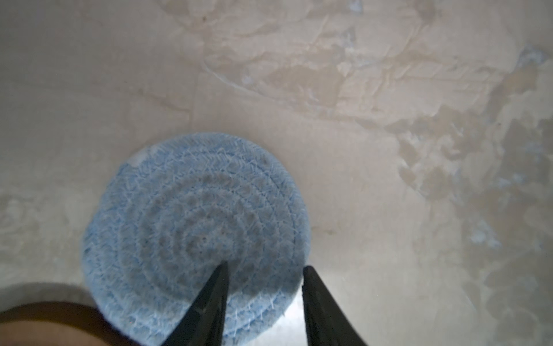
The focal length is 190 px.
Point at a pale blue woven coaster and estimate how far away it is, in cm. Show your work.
Position in the image: (202, 202)
Opposite edges: (83, 240), (309, 237)
Size in pixels = sqrt((309 - 83)^2 + (240 - 237)^2) = 226 px
True size ≈ 10.8 cm
Distance from the camera = focal length * true size / size in pixels = 190 * 10.8 / 226 = 9.1 cm
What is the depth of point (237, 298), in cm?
9.6
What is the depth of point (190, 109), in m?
0.10
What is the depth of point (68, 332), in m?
0.09
